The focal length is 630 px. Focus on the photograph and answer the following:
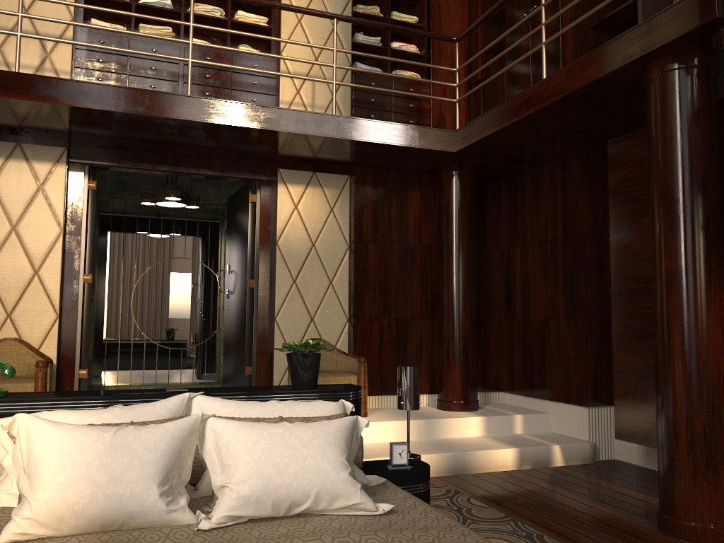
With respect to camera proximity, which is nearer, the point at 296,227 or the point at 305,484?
the point at 305,484

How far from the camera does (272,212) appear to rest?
4990mm

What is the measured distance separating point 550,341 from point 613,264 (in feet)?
3.82

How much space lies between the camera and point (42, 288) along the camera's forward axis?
424cm

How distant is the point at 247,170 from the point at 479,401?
8.88ft

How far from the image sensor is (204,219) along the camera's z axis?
656cm

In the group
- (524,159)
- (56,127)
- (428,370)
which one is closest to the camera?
(56,127)

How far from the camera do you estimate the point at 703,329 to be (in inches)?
110

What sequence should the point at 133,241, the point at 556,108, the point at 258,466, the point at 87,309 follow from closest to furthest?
the point at 258,466 < the point at 556,108 < the point at 87,309 < the point at 133,241

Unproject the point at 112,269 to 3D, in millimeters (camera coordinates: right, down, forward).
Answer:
(-2472, -17, 6201)

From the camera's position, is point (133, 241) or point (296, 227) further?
point (133, 241)

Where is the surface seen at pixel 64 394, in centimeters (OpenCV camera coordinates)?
(-111, 46, 235)

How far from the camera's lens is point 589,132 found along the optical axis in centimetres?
412

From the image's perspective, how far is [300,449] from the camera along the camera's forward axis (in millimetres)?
1813

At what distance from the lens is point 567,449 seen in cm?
422

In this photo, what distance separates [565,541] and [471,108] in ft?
12.8

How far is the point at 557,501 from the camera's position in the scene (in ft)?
11.0

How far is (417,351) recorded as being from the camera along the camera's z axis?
509 cm

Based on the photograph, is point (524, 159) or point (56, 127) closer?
point (56, 127)

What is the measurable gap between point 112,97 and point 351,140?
5.08ft

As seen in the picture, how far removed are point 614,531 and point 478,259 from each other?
2813mm

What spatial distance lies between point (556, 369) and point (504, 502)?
160 cm

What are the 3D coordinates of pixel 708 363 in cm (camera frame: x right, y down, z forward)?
(154, 41, 278)
